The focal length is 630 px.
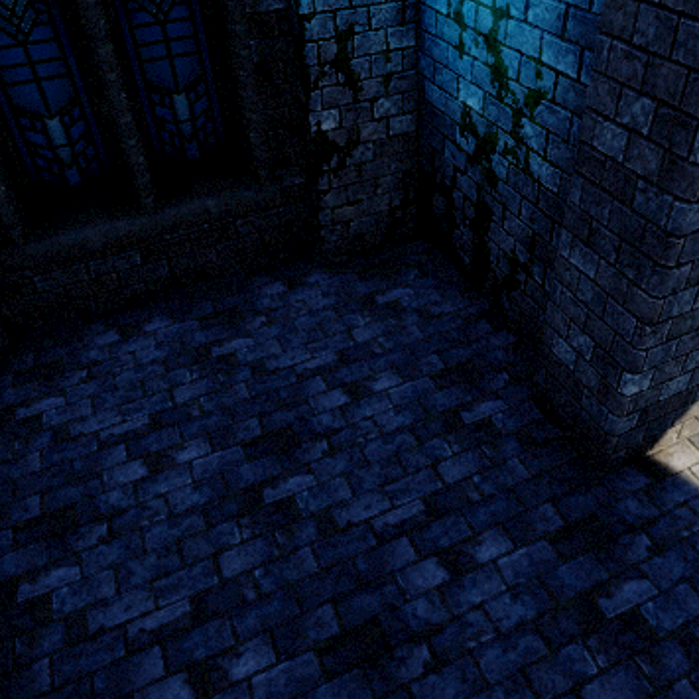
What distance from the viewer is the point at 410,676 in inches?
135

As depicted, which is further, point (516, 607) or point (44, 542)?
point (44, 542)

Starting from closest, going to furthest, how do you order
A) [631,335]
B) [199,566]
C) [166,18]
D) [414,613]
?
[631,335], [414,613], [199,566], [166,18]

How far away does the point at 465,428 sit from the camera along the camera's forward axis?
14.9ft

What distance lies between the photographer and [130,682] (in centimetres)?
352

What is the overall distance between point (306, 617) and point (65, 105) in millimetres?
4111

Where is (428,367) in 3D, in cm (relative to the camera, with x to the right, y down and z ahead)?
(63, 12, 500)

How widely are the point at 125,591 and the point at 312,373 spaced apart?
1.97m

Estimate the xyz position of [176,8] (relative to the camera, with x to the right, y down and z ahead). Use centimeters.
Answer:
(-133, -265, 469)

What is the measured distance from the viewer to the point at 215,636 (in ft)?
12.0

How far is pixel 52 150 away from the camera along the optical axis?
5038 mm

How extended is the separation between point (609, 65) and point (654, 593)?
9.44 ft

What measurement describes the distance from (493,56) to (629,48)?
1.64 metres

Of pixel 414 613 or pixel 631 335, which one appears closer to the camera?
pixel 631 335

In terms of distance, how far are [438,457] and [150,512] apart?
192 cm

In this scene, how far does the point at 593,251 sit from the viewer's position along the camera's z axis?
348cm

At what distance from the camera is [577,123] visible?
367 cm

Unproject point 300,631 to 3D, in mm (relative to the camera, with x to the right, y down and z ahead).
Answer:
(-262, 1528, 3639)

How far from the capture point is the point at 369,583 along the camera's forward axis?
3799mm

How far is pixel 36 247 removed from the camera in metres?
5.01

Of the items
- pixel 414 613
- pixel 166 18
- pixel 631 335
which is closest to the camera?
pixel 631 335

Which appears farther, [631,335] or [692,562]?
[692,562]

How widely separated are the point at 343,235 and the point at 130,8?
8.35 feet
